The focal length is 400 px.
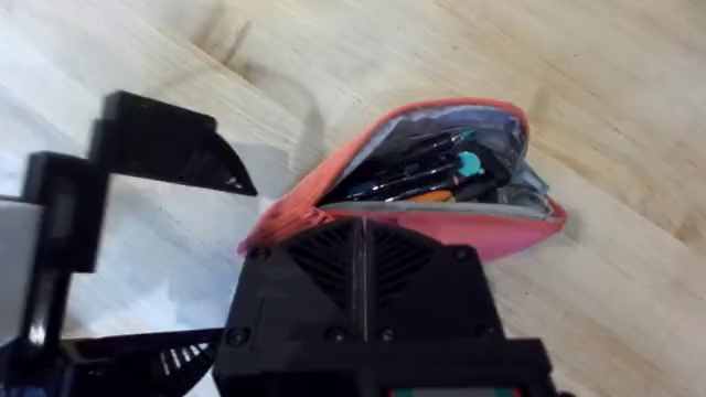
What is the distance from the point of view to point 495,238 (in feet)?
0.829

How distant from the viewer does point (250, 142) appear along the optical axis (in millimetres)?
357

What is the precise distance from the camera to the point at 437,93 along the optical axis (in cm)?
34.4

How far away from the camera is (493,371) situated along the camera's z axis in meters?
0.095

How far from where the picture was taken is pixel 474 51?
343mm

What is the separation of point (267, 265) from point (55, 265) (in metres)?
0.102

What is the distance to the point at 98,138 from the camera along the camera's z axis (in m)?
0.186

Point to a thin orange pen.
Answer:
(438, 197)

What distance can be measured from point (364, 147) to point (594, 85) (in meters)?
0.217

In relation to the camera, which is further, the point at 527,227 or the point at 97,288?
the point at 97,288

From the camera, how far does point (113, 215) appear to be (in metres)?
0.365

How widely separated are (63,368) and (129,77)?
273 millimetres

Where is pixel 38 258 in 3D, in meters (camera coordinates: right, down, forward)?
(-0.132, 0.027, 0.166)

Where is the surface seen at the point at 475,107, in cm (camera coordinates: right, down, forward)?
(7.5, -5.4, 25.7)

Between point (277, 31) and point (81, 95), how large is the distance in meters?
0.194

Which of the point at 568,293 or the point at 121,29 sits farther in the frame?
the point at 121,29

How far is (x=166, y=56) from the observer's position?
0.369 m

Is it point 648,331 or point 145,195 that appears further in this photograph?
point 145,195
